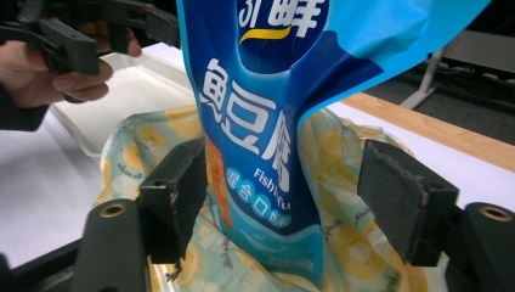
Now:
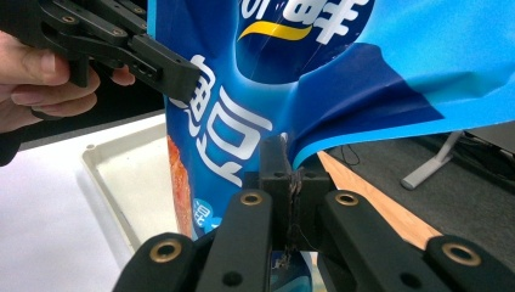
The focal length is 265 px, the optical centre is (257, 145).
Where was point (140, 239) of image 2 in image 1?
[91, 139]
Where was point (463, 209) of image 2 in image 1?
hidden
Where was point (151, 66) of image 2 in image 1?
moved
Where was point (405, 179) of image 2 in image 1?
hidden
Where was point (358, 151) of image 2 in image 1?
hidden
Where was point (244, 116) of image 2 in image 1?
moved
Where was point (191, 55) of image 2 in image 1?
moved
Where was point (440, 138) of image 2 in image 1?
[422, 72]
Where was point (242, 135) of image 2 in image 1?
moved
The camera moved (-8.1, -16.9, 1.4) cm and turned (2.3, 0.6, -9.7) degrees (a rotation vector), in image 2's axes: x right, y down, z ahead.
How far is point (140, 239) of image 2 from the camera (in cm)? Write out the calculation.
Same point in image 1: (91, 139)
Lens distortion: small
Corrected for the turn = (91, 139) rotated by (-2.3, -0.6, 9.7) degrees = (90, 121)
Parallax in y = 121 - 239 = -118 px
Pixels from centre = 121 - 145 = -24 px
Depth = (focal length * move down - pixels from centre * move ahead) / parallax = (265 * (-16.9) - (-24) * 1.4) / (-118) = (-4478.5 - (-33.6)) / (-118) = -4444.9 / (-118) = 37.7 cm
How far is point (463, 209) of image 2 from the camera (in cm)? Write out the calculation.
Same point in image 1: hidden, so can't triangulate
Estimated depth: about 132.4 cm
